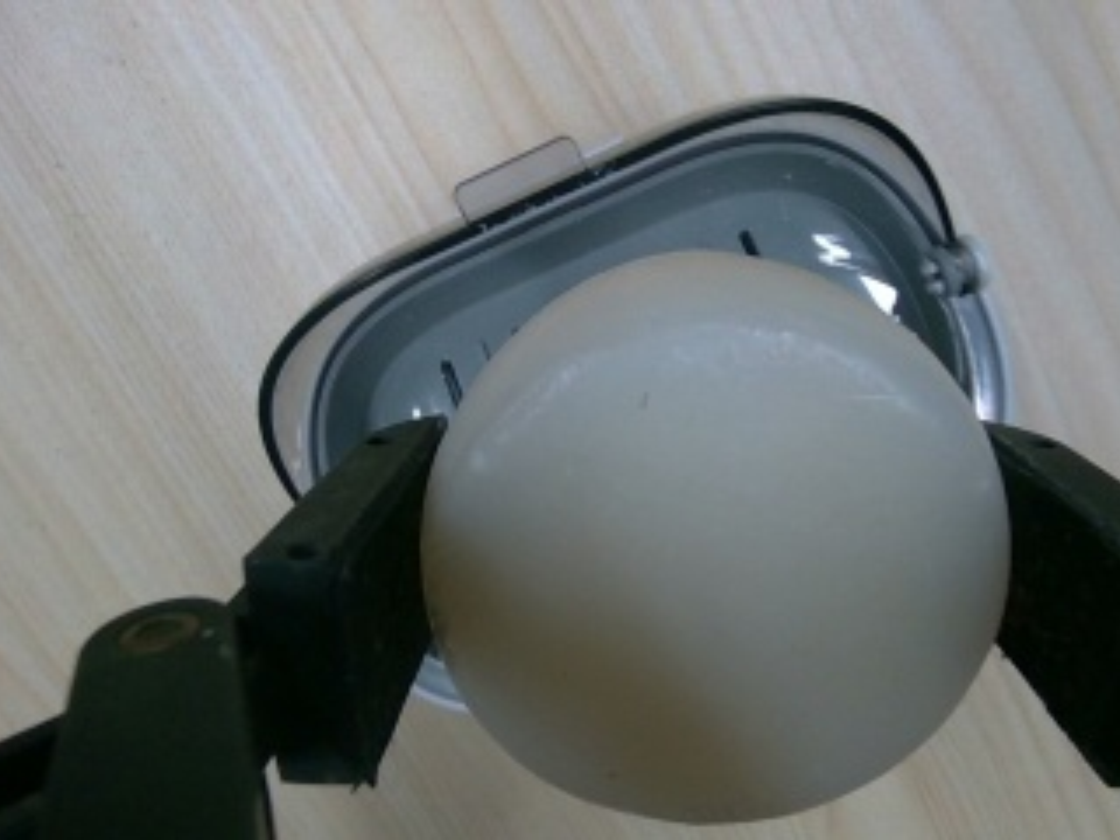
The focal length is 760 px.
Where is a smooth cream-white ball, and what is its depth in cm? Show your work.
Location: (712, 526)
Edge pixels: (425, 537), (1006, 537)
Apparent size = 1006 - 425 = 581 px
Real size ≈ 6.3 cm
Depth = focal length × real size / apparent size = 760 × 6.3 / 581 = 8.2 cm
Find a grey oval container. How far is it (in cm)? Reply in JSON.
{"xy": [369, 351], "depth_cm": 17.3}
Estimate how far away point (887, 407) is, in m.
0.07
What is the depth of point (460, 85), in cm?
16.9
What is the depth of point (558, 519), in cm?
7.6
